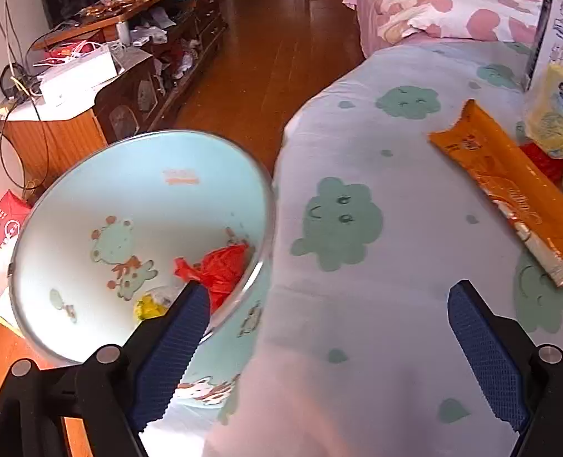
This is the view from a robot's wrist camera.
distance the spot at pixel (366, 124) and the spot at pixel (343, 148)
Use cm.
3.5 cm

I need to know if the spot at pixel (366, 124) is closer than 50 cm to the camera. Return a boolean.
true

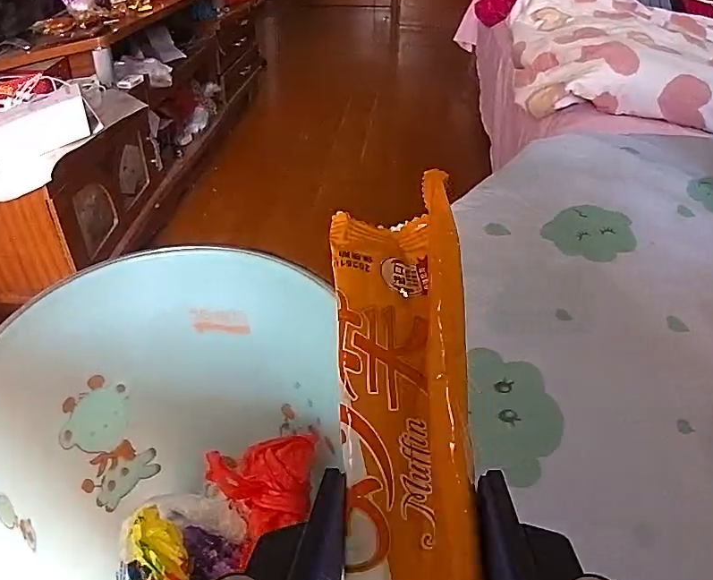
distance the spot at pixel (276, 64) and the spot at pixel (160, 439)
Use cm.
239.5 cm

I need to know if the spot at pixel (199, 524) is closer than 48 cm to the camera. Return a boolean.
true

